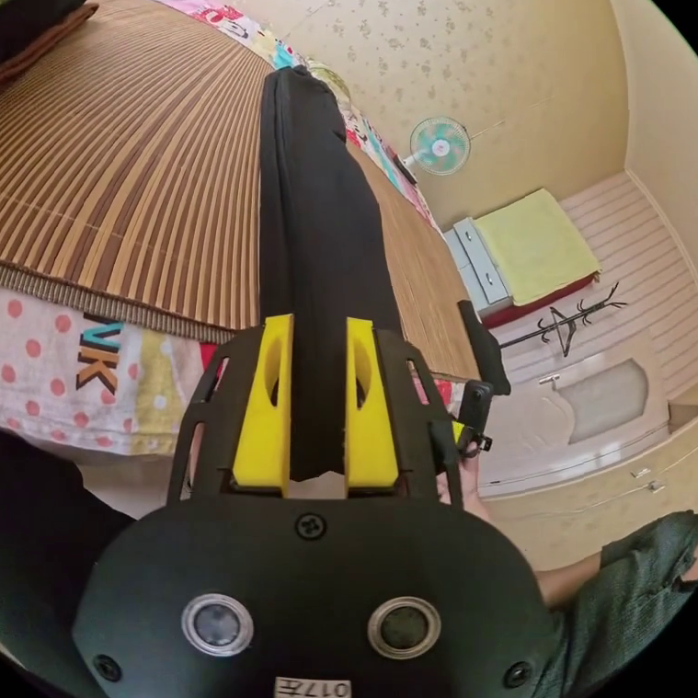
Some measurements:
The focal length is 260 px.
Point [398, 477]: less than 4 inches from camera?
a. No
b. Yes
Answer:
b
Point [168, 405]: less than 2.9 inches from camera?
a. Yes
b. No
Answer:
b
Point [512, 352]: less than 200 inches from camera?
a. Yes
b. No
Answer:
a
